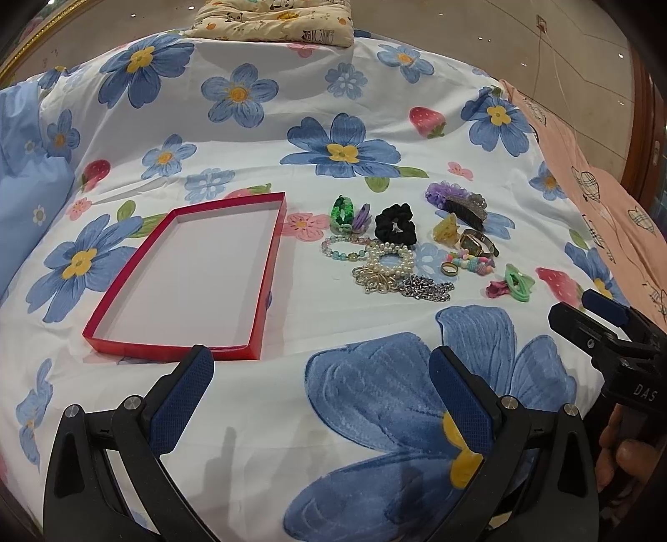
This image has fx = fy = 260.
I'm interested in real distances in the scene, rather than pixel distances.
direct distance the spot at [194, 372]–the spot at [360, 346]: 4.8 in
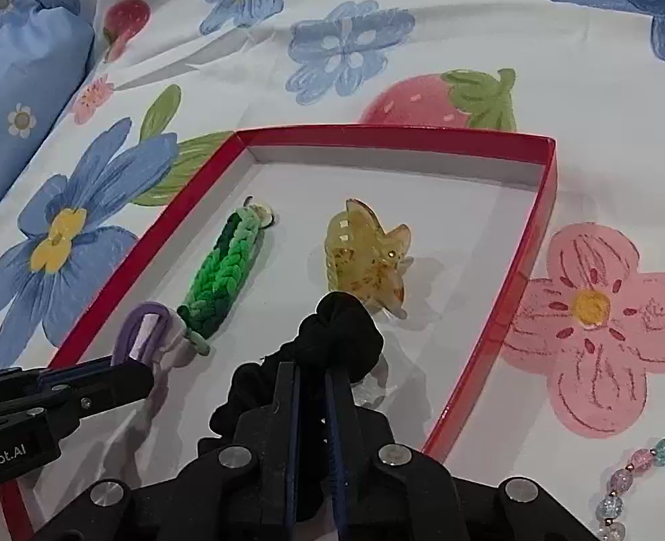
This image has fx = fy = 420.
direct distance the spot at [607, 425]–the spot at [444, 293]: 3.3 in
